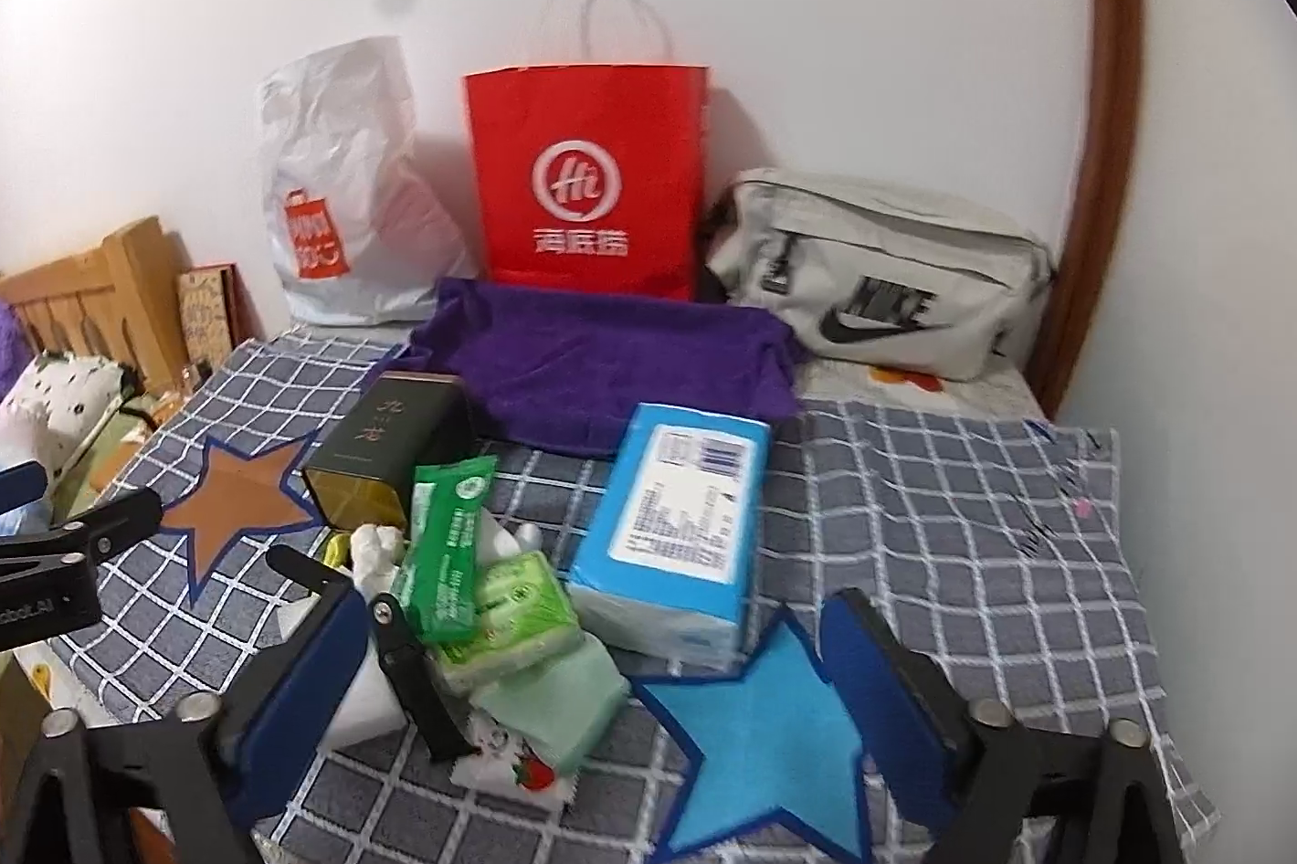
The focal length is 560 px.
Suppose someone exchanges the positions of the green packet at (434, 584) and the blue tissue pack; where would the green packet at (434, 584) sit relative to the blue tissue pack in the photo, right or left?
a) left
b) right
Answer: b
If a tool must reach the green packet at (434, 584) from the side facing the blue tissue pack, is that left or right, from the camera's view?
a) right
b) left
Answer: a
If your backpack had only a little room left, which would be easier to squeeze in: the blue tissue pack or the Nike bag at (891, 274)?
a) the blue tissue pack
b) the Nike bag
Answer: a
